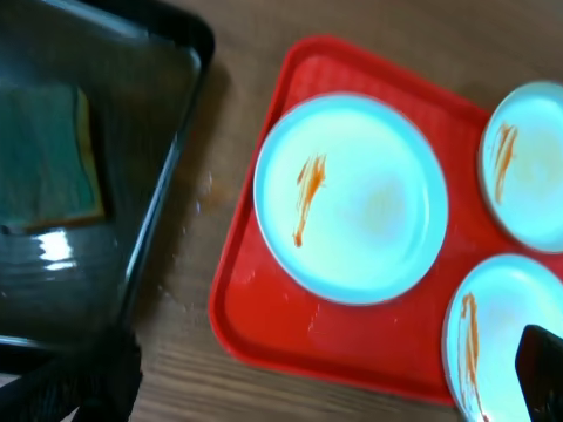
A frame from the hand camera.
Operator: Where, right or left, would the sponge be in a top-bottom flipped copy of the picture?
Robot: left
Operator: In an image editor, if I drag the sponge horizontally until it overlaps the gripper, which direction, left or right, do I drag?
Robot: right
